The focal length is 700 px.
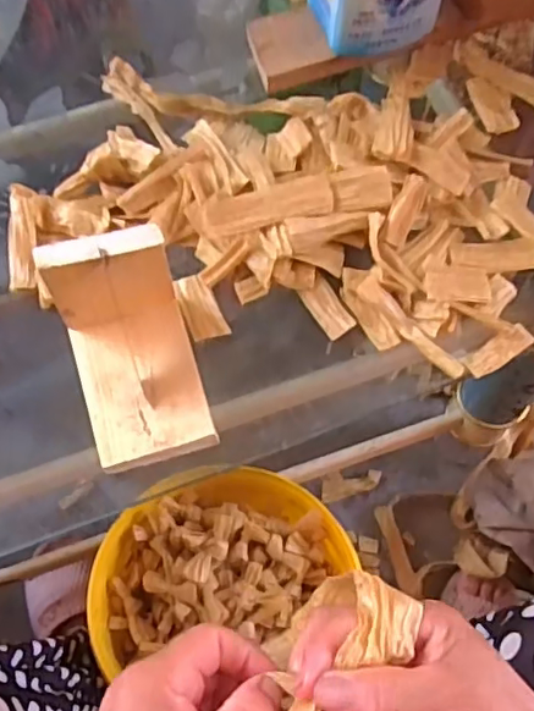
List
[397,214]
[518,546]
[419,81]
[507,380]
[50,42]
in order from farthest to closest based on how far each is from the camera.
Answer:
[50,42] → [518,546] → [507,380] → [419,81] → [397,214]

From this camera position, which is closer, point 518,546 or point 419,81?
point 419,81

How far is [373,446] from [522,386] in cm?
18.4

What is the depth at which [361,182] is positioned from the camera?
52.1 centimetres

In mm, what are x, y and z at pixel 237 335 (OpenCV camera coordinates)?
(-40, -22, 958)

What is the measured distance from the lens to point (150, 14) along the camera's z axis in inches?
52.25

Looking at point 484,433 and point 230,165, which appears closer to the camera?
point 230,165

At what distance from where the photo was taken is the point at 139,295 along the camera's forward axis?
0.463m

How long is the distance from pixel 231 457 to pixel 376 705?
226mm

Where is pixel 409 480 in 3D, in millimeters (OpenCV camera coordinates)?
(193, 172, 930)

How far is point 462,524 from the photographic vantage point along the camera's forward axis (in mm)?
872

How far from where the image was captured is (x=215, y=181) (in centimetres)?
53.0

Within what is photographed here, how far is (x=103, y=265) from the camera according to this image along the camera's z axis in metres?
0.434

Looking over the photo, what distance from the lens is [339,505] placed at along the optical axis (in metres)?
0.900

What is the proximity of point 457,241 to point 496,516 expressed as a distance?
441 millimetres

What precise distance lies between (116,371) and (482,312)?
253 millimetres

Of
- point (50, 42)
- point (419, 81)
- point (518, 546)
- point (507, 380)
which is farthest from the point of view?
point (50, 42)

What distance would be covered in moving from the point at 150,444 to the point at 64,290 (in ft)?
0.359

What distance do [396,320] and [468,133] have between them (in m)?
0.156

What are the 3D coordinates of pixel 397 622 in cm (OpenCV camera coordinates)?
(5.7, 11.5, 28.7)

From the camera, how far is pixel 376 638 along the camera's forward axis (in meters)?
0.278

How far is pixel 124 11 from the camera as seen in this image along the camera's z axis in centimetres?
95.1
